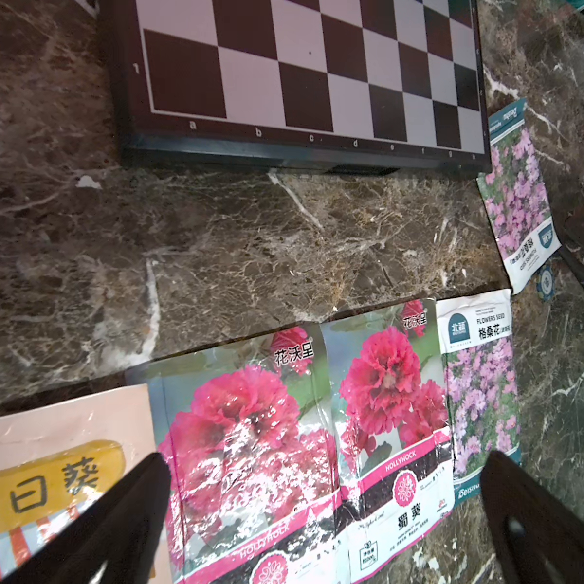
To come at the magenta-flower seed packet seen at column 384, row 355 from its side facing away from the gripper, should you approach it from its right or left, in the camera's view?

Right.

If a perception system reported the magenta-flower seed packet seen at column 384, row 355's side relative to the gripper in the camera view with left and right swapped by a bug, which side would it report, left or right?

Left.

